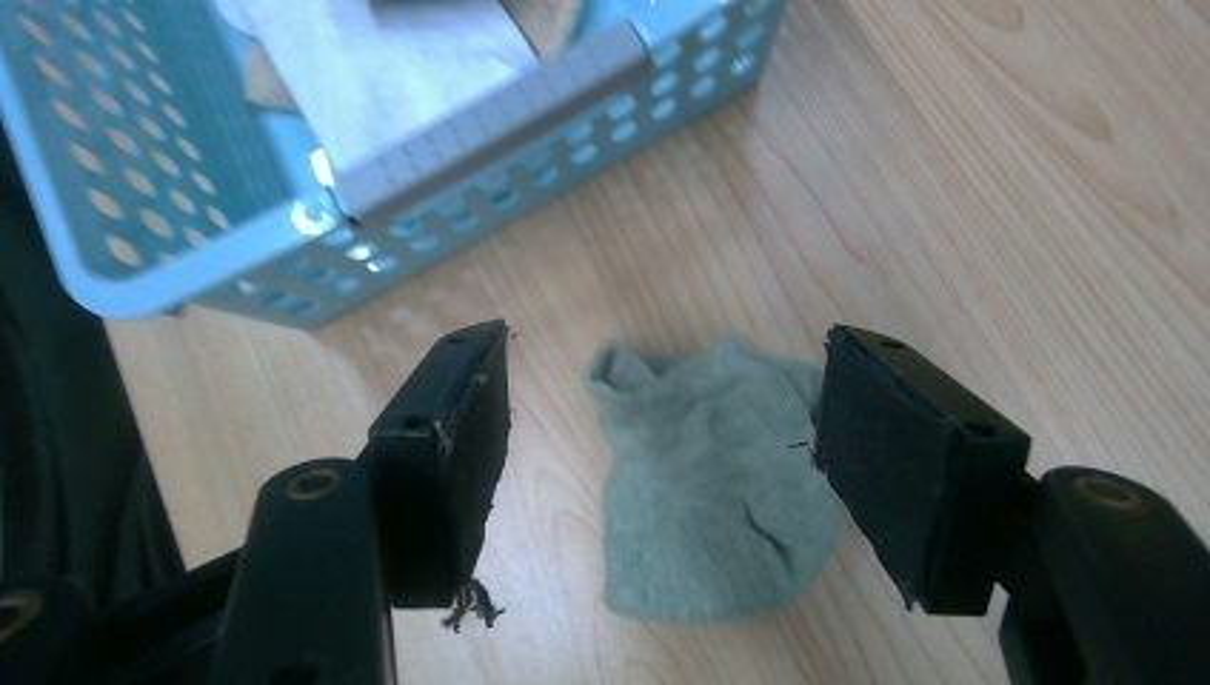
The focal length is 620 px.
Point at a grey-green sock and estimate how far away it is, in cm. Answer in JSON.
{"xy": [720, 500], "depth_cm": 20.1}
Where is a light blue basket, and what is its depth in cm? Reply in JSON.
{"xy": [195, 218], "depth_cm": 19.8}
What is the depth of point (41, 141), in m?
0.154
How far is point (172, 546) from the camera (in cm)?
25.0
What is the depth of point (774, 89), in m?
0.225
